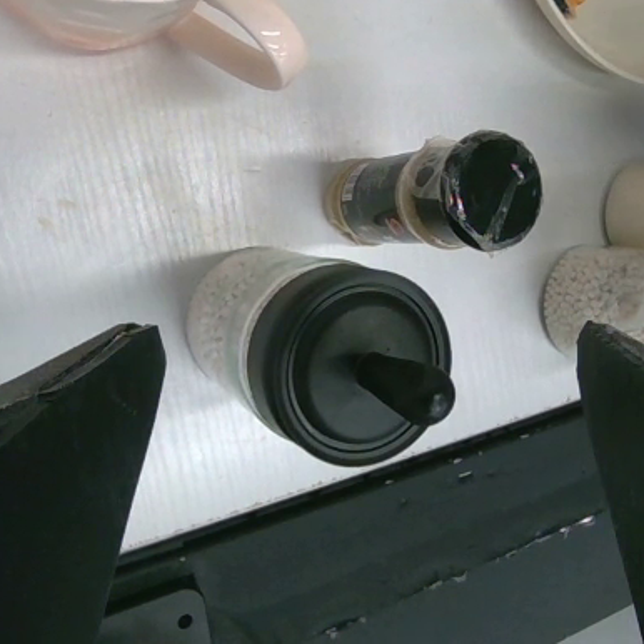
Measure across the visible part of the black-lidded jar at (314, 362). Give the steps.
Physical size ≈ 5.6 cm
Endpoints: (273, 430), (372, 270)
Apparent size = sqrt((372 - 273)^2 + (430 - 270)^2) = 188 px
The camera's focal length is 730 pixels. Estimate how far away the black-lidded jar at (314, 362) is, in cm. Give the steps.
Depth = focal length * physical size / apparent size = 730 * 5.6 / 188 = 21.7 cm
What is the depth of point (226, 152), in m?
0.31
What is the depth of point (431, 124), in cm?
35.5
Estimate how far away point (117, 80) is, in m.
0.29
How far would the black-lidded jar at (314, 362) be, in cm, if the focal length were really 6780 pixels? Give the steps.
Depth = focal length * physical size / apparent size = 6780 * 5.6 / 188 = 202.0 cm
